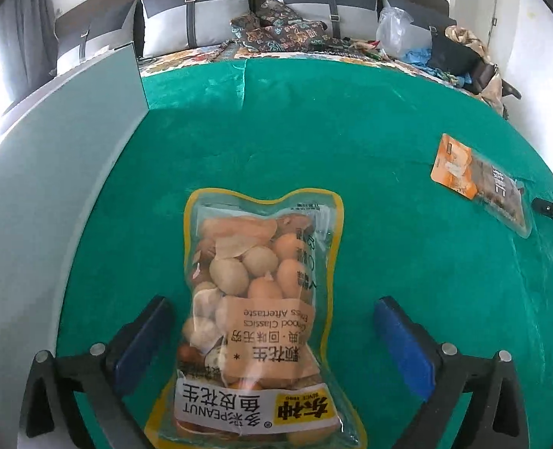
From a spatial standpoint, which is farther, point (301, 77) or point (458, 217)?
point (301, 77)

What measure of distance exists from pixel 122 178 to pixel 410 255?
0.23 metres

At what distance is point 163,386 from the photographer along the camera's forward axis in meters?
0.08

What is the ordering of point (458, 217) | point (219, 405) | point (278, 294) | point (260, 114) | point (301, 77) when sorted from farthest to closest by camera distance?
point (301, 77) > point (260, 114) > point (458, 217) > point (278, 294) > point (219, 405)

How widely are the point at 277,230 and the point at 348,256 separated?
2.03 inches

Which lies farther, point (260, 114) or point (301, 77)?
point (301, 77)

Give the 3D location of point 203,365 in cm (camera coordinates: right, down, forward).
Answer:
(-2.6, 5.1, 7.1)

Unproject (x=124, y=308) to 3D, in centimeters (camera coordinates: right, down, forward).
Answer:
(-8.6, 4.8, 10.7)

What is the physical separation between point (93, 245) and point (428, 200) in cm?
25.6

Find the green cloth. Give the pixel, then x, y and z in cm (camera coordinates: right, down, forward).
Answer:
(345, 139), at (6.5, -8.0, 20.5)

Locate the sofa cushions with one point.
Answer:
(191, 16)

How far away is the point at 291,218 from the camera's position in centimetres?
11.0

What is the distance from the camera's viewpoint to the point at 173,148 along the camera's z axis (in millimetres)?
194

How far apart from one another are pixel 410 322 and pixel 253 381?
0.07 metres

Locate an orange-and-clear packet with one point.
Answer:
[479,185]

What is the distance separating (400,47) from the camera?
0.85 metres

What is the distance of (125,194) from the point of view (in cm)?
16.0

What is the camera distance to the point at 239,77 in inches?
12.25

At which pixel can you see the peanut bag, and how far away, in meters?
(261, 311), 0.082 meters

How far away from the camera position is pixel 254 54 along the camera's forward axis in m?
0.69

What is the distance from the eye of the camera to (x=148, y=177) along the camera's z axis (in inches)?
6.74

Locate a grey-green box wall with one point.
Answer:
(76, 158)
